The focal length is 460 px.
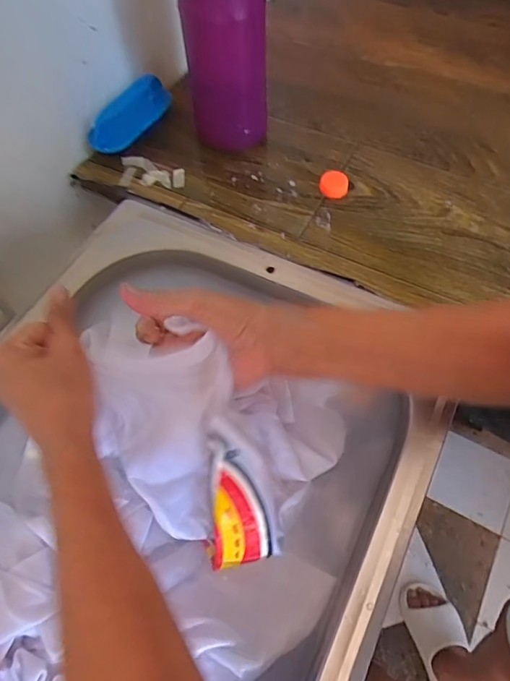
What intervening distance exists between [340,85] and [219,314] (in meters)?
0.468

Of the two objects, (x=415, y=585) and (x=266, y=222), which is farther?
(x=415, y=585)

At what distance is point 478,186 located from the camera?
1.735 feet

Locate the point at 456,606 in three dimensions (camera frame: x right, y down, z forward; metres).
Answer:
(0.460, 0.605, 1.045)

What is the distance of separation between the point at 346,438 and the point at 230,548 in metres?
0.140

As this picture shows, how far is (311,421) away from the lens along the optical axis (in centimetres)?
42.2

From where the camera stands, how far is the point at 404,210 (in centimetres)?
50.9

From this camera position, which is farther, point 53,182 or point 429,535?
point 429,535

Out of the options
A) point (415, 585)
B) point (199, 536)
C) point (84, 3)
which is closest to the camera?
point (199, 536)

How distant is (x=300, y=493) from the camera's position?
0.388m

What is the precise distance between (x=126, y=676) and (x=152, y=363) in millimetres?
199

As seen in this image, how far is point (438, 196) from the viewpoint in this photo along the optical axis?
51.9 cm

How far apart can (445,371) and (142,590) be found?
24.3 cm

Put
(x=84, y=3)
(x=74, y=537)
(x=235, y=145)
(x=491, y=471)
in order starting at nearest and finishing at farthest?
1. (x=74, y=537)
2. (x=84, y=3)
3. (x=235, y=145)
4. (x=491, y=471)

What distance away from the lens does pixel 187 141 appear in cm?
56.2

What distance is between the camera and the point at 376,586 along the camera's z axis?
12.87 inches

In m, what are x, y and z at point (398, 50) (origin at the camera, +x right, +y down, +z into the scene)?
(0.209, -0.421, 0.668)

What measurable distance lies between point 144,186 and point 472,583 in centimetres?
110.9

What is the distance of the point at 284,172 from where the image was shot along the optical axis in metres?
0.540

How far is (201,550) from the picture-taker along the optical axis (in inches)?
14.70

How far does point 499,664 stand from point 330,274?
2.104ft

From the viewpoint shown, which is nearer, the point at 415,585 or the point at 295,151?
the point at 295,151

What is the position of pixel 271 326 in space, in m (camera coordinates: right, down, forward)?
(0.012, -0.011, 0.343)
